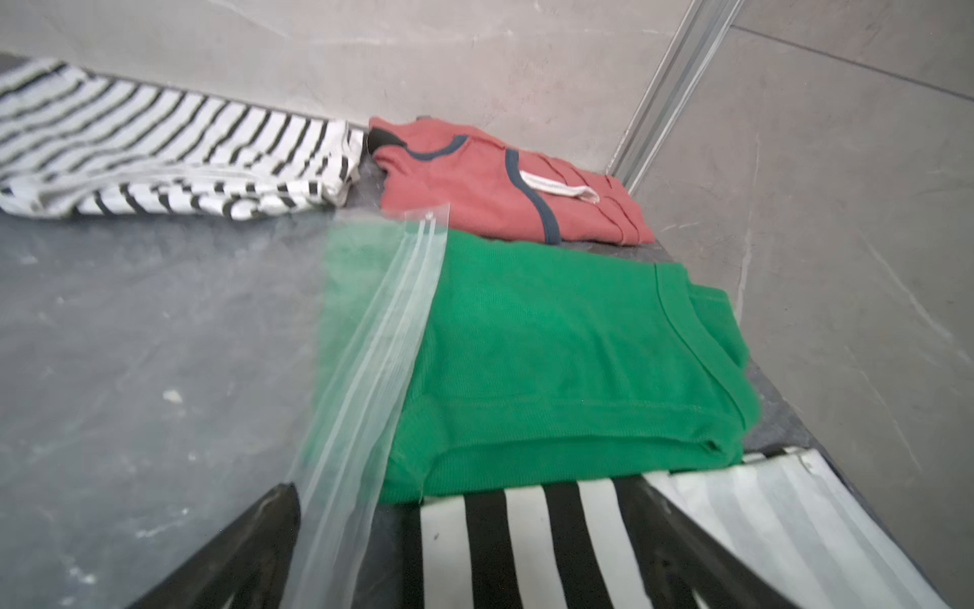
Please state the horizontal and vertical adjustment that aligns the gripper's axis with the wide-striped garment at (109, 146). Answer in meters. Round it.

0.27 m left; 0.07 m up

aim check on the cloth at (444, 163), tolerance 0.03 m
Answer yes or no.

no

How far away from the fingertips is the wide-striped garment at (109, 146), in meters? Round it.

~0.35 m

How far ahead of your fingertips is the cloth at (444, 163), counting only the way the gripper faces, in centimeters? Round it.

~29 cm

